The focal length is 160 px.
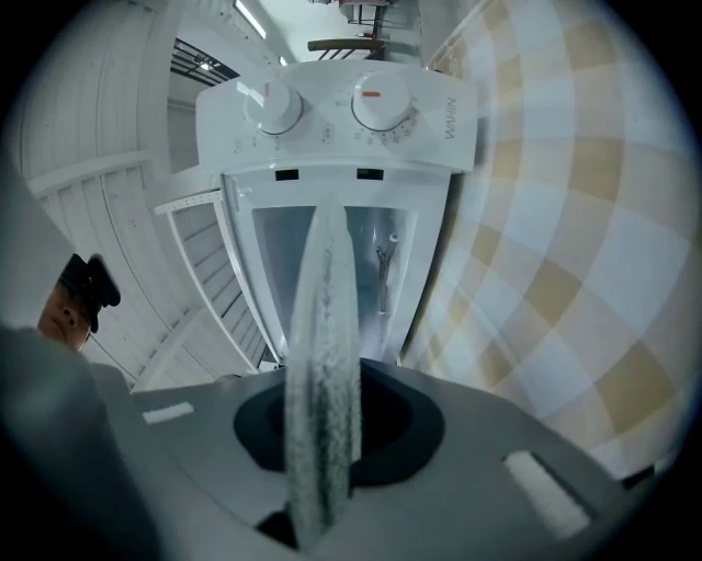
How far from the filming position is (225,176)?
0.440ft

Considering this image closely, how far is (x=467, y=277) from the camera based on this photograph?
0.14m

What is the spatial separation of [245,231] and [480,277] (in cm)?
24.5

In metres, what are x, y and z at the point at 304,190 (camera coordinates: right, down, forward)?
(-0.041, -0.083, 0.146)

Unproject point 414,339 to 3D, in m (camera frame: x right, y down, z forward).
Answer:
(0.114, 0.108, 0.261)

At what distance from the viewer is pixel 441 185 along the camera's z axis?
5.43 inches

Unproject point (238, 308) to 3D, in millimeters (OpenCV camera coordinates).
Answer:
(-1059, 317, 1429)

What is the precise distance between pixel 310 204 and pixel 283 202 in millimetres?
28

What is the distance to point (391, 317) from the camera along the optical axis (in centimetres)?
25.4

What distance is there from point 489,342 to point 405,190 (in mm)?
156

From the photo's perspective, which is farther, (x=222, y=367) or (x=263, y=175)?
(x=222, y=367)

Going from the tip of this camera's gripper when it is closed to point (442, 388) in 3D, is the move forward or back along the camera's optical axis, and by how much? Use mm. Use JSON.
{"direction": "back", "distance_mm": 46}

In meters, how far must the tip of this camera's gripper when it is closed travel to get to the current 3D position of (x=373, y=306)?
0.32

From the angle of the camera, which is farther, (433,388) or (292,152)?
(292,152)

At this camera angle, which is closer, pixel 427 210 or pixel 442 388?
pixel 442 388

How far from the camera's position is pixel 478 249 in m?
0.13

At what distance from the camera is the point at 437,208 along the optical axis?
0.15 meters

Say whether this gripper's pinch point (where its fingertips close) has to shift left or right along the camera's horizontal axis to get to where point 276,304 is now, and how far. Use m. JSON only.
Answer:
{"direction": "left", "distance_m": 0.097}

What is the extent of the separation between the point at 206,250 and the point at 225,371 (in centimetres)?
246.4

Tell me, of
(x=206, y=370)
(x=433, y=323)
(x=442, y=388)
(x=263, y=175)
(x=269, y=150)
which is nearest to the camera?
(x=442, y=388)

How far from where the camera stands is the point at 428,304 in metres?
0.22

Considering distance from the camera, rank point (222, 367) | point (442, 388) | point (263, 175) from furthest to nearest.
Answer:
1. point (222, 367)
2. point (263, 175)
3. point (442, 388)

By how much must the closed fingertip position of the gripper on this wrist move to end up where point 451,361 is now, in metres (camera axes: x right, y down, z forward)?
(0.123, 0.042, 0.048)

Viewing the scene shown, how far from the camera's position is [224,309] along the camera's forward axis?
1218 millimetres

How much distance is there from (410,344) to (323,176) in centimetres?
28.7

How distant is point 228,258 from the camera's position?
1.28 m

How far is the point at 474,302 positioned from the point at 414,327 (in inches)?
5.81
